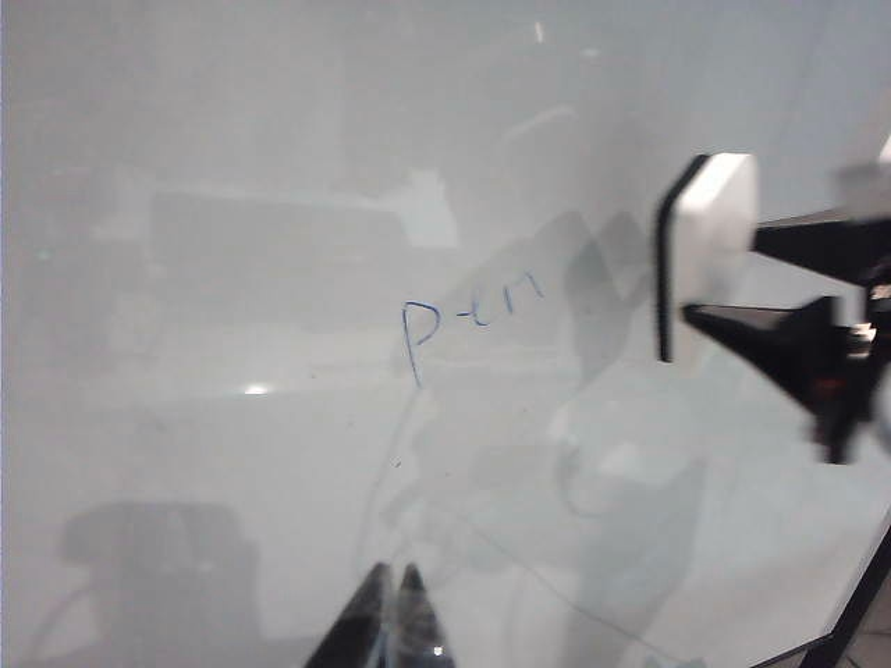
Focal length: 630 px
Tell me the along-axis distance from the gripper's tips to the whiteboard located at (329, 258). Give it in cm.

23.3 centimeters

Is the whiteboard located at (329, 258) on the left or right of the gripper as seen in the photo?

left

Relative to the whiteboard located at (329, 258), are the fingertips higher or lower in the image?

lower

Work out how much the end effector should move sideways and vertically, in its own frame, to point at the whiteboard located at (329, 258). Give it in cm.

left: 5.8 centimeters, down: 4.1 centimeters

